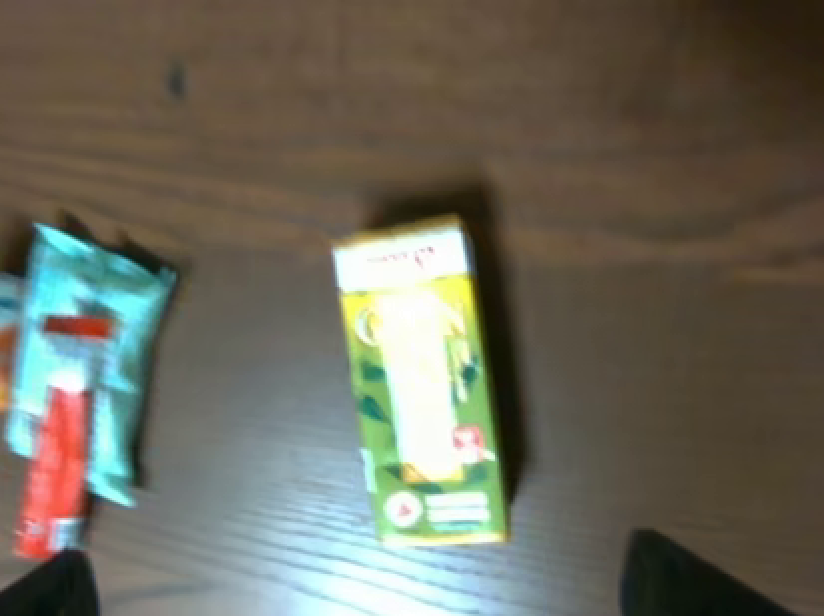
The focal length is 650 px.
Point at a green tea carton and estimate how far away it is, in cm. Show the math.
Position in the image: (402, 268)
Endpoints: (399, 228), (445, 542)
Size in pixels = √((445 - 399)² + (542 - 228)²) = 317 px
Real size ≈ 13.0 cm
Distance = focal length × real size / size in pixels = 650 × 13.0 / 317 = 26.7 cm
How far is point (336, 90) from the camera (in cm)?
29.9
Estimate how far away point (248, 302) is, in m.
0.322
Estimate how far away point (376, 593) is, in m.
0.322
